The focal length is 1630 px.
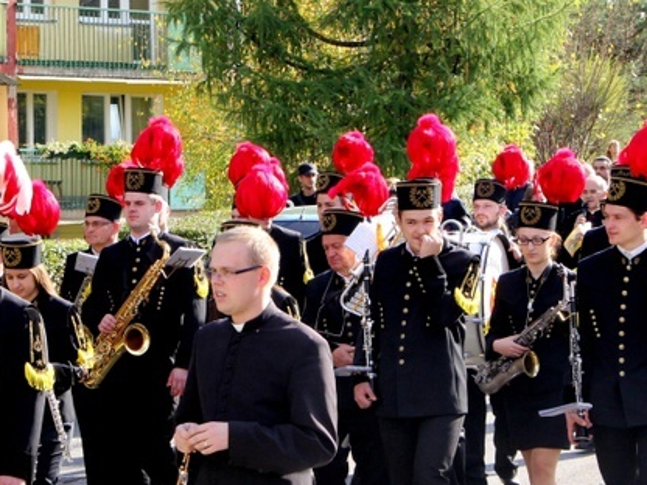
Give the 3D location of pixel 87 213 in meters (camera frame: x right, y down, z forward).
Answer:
(-1.57, -0.19, 10.80)

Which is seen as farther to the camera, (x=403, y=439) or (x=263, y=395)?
(x=403, y=439)

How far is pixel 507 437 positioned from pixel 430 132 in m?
2.74

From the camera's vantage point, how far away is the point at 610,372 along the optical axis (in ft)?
26.3

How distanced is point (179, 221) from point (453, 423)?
13.0 m

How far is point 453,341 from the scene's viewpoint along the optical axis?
859cm

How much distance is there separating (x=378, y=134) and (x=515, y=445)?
1345cm

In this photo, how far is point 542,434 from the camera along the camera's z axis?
30.0 ft

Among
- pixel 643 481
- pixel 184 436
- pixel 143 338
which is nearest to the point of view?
pixel 184 436

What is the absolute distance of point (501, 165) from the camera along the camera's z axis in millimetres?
14321

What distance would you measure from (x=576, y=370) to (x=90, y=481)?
3285 mm

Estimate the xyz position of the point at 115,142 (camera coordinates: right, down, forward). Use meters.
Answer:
(-4.50, -2.17, 35.20)

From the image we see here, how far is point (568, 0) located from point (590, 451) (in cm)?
1126

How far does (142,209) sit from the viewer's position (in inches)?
397

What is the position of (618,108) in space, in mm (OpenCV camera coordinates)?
(6761, -3087, 37543)

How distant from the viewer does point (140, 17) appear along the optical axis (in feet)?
116

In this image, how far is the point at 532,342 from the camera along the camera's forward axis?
9.25 metres

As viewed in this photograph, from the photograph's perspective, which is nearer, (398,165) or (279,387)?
(279,387)

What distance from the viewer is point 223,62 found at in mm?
23264

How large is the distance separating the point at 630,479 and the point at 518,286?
5.56 feet

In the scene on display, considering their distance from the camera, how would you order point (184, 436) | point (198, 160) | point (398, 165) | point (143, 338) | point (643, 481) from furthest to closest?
point (198, 160) → point (398, 165) → point (143, 338) → point (643, 481) → point (184, 436)

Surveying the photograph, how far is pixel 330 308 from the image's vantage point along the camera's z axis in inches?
379

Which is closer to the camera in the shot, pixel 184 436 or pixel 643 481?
pixel 184 436
